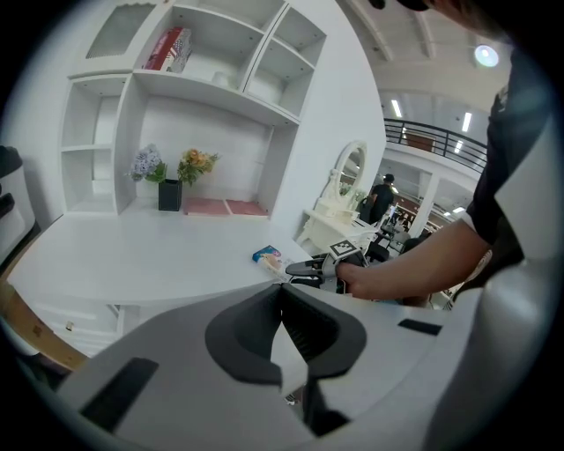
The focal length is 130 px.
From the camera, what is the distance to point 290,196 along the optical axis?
3.394 feet

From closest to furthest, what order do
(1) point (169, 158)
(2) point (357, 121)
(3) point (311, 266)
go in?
1. (3) point (311, 266)
2. (1) point (169, 158)
3. (2) point (357, 121)

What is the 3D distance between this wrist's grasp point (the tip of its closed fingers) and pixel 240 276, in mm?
260

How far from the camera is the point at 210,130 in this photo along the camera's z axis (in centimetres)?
55.3

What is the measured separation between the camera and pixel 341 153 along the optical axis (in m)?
1.142

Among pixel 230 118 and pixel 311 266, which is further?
pixel 230 118

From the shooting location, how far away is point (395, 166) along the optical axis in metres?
3.561

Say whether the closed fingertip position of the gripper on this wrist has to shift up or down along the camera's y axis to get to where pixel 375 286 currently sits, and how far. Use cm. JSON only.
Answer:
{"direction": "down", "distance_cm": 6.6}

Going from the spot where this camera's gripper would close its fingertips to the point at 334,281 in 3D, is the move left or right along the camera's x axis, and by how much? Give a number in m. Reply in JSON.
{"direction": "right", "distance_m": 0.106}

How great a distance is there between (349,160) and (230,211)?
1326mm

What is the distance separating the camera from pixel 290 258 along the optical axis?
0.465 meters

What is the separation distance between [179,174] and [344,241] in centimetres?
66.3

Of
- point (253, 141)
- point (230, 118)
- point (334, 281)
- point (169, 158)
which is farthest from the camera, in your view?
point (253, 141)

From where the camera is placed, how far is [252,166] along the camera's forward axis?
767mm

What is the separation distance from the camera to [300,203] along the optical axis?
1143 mm

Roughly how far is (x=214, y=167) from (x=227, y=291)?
2.113 feet

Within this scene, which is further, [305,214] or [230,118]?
[305,214]

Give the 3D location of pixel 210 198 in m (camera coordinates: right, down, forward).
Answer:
(-0.406, -0.141, 0.711)

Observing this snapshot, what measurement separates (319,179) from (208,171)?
0.916 meters

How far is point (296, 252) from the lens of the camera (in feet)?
1.696

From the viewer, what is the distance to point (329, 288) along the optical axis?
9.76 inches

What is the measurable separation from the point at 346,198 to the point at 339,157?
1.734ft

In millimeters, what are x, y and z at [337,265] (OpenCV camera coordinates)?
(128, 95, 275)

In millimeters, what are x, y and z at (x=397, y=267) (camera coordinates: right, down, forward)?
(220, 84, 197)

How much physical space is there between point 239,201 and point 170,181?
1.320 ft

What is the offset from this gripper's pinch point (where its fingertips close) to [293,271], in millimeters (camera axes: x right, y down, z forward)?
(27, 73, 221)

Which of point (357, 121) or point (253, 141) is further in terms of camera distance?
point (357, 121)
